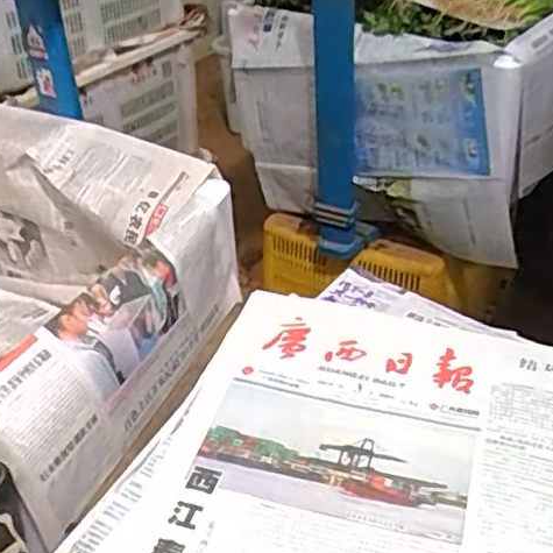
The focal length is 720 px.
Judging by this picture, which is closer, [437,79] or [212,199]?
[212,199]

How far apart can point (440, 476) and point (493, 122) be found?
0.765 m

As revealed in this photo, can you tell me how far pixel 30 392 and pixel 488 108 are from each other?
781mm

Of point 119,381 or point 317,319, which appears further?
point 119,381

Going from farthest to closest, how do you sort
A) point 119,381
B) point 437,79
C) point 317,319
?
point 437,79 > point 119,381 > point 317,319

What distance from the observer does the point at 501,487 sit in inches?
17.40

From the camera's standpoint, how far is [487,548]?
0.408m

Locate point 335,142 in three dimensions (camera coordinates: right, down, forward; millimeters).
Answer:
(104, -236, 1287)

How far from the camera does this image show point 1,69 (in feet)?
4.504

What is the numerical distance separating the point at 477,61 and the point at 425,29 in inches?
5.13

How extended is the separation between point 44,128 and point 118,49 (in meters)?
0.713

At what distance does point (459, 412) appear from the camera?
49.4 centimetres

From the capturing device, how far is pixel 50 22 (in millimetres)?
903

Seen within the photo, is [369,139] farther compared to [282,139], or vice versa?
[282,139]

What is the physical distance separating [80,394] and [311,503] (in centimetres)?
26.1

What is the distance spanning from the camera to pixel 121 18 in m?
1.561

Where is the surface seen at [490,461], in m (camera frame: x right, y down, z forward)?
(0.136, 0.118, 0.459)

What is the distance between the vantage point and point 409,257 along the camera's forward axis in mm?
1353

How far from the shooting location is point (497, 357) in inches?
20.74

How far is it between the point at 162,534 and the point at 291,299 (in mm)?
232

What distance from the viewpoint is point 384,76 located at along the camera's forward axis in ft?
3.677

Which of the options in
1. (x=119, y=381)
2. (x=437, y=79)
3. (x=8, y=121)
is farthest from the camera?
(x=437, y=79)

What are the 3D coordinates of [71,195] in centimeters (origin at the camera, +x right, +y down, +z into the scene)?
(-25.2, -10.0, 89.0)
